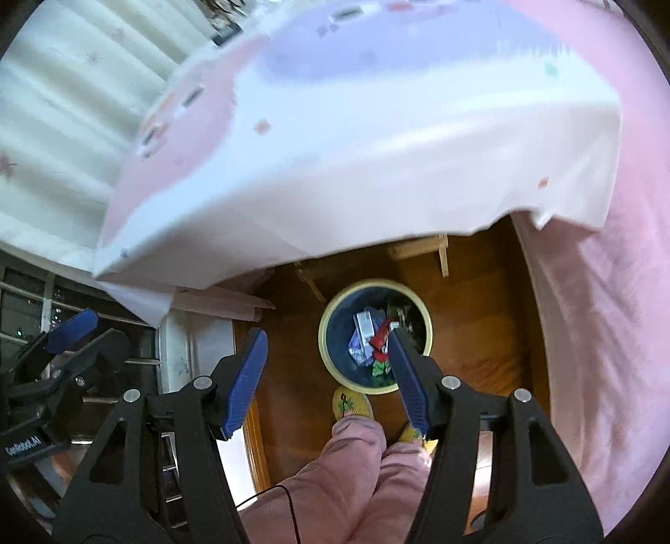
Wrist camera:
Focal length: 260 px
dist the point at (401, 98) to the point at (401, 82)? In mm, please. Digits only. 21
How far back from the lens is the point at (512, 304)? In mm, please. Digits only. 609
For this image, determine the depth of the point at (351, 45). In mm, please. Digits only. 189
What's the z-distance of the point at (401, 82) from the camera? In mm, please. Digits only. 152
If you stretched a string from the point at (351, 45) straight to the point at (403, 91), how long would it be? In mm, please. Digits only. 110
